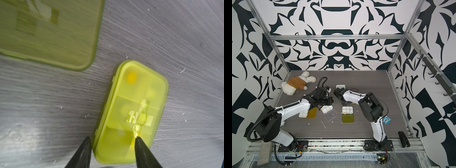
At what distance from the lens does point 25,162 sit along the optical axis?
8.2cm

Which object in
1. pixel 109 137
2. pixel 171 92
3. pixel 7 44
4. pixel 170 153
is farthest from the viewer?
pixel 170 153

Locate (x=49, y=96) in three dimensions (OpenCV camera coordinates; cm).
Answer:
(-5.1, 1.0, 8.3)

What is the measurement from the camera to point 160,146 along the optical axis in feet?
0.47

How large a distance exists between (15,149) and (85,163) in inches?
2.20

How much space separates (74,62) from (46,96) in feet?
0.11

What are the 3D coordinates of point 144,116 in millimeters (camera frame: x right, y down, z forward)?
(37, 34, 105)

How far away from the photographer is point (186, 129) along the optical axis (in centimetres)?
16.7

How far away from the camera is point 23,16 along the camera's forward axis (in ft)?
0.23

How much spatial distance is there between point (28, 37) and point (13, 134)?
0.226 ft

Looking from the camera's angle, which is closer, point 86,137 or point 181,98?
point 86,137

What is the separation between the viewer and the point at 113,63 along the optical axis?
0.323 ft

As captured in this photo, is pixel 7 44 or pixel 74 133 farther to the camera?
pixel 74 133

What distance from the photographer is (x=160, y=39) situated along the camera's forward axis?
0.12m

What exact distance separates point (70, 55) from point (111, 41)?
0.128 feet

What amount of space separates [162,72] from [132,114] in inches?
2.67

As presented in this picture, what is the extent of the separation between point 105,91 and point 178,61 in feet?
0.37

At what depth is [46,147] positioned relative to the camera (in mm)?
87

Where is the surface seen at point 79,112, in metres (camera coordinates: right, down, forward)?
(-0.030, 0.025, 0.094)

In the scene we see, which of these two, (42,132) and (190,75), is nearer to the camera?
(42,132)

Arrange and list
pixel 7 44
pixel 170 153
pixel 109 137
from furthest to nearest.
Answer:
1. pixel 170 153
2. pixel 109 137
3. pixel 7 44

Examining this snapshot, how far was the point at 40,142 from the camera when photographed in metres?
0.09

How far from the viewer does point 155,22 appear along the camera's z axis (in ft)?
0.36
